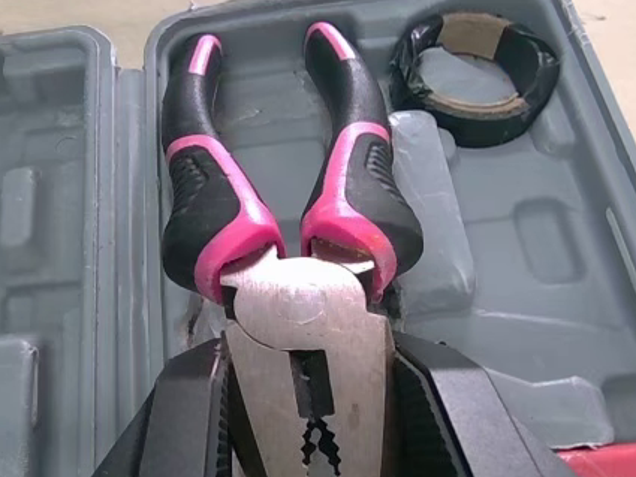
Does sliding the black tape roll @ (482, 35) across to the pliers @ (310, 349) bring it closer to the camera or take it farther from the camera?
closer
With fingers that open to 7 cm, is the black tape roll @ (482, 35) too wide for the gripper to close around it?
no
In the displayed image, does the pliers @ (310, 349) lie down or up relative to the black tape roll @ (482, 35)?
down
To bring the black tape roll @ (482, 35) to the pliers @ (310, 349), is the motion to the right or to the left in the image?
left
